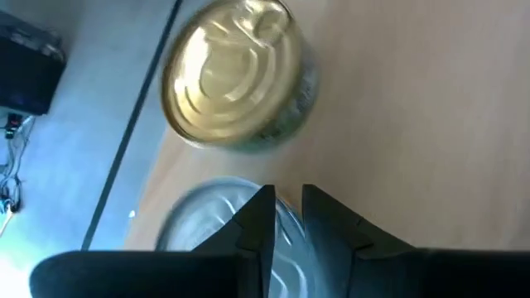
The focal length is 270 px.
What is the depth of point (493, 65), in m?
0.111
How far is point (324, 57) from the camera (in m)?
0.146
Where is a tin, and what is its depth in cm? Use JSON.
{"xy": [240, 79], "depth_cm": 12.9}
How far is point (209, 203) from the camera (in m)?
0.156
